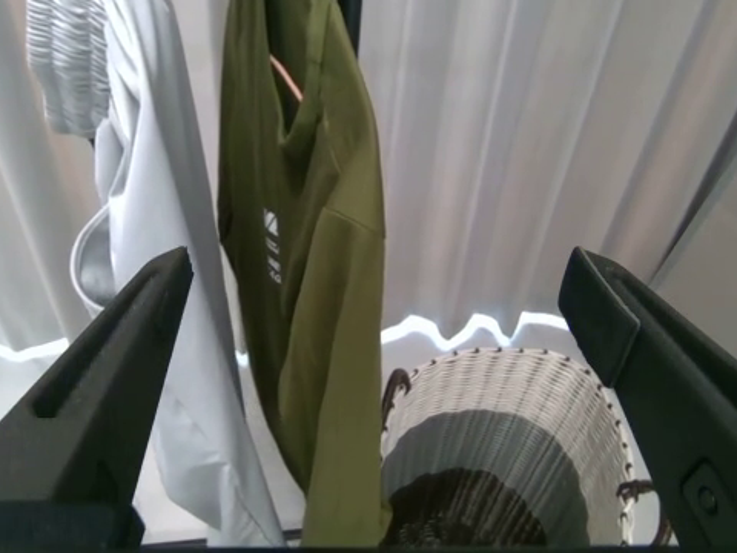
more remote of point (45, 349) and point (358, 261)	point (45, 349)
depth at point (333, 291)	1.0 feet
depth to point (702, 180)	4.5 feet
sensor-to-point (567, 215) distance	4.5 feet
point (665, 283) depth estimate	4.4 feet
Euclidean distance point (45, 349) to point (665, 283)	5.4 feet
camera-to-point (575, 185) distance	4.3 feet
